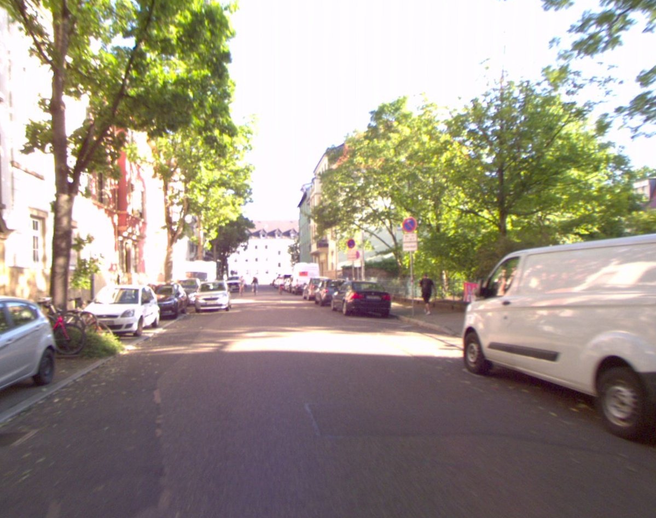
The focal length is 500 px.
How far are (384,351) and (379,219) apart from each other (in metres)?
18.7

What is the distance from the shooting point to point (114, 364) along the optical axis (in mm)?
9857

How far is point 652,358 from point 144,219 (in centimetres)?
2809

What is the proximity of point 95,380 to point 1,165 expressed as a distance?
8470 mm

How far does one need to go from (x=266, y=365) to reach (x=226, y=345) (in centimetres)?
333

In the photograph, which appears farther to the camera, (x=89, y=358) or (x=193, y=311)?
(x=193, y=311)

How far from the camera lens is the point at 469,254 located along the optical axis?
19636 mm

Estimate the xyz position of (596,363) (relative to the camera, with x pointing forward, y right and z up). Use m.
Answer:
(5.41, 2.66, -1.07)

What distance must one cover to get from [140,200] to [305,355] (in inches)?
816

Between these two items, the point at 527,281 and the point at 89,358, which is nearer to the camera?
the point at 527,281

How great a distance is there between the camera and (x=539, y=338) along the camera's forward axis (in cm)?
645

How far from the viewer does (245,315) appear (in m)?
20.7

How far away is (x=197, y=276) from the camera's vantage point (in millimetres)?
35011

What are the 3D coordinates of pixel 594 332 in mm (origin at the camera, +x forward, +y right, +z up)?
(5506, 2677, -776)

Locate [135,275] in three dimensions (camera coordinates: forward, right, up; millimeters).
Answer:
(27975, -11477, -979)

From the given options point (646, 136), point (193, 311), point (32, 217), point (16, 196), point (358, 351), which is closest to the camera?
point (358, 351)

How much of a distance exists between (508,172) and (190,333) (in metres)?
13.6

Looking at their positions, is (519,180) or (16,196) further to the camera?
(519,180)

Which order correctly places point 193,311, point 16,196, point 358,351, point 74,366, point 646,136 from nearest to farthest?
1. point 74,366
2. point 358,351
3. point 646,136
4. point 16,196
5. point 193,311

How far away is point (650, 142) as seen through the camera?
12.7 metres

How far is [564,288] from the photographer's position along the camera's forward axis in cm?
617

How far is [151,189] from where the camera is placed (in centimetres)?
3347

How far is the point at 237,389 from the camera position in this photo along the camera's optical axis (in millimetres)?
7175
